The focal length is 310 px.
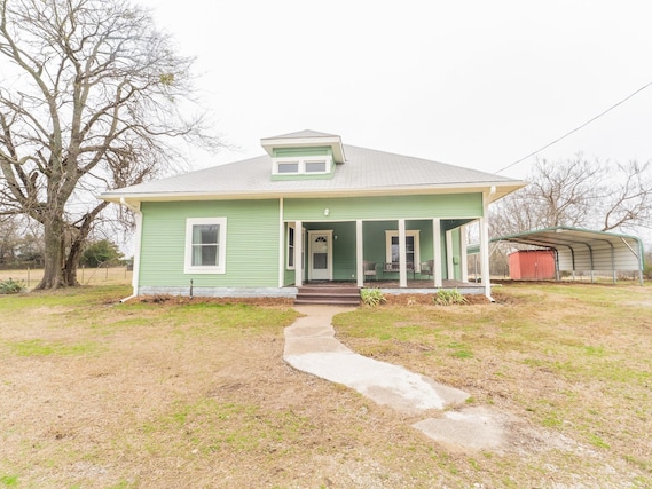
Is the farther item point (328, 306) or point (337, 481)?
point (328, 306)

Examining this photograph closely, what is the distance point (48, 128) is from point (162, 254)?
9234 millimetres

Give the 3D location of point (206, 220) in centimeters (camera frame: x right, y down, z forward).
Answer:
(-384, -78, 1006)

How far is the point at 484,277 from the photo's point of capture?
9.34 metres

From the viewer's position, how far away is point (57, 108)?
1338 centimetres

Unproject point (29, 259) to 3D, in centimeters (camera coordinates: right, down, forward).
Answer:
(-1970, 100, 2106)

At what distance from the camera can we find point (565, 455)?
6.70ft

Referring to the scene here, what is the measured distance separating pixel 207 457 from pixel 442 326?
16.6 ft

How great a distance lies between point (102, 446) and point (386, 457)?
2065 mm

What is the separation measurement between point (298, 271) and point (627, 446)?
28.4 ft

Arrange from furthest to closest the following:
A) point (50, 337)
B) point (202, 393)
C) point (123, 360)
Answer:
point (50, 337), point (123, 360), point (202, 393)

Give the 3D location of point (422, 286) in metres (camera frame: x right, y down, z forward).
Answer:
(3.01, 1.32, 9.44)

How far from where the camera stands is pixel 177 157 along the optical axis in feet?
46.8

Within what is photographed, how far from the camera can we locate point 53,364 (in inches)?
168

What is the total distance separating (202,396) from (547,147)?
15.6m

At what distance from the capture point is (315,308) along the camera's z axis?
27.8ft

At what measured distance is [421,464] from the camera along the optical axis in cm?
197

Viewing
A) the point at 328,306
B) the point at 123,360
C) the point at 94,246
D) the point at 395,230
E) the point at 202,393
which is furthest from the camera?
the point at 94,246

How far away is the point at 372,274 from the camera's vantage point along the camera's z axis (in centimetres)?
1054

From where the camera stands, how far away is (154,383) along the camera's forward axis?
3.54 metres

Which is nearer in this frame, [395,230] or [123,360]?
[123,360]

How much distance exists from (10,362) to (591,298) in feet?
46.5

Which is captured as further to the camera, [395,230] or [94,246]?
[94,246]
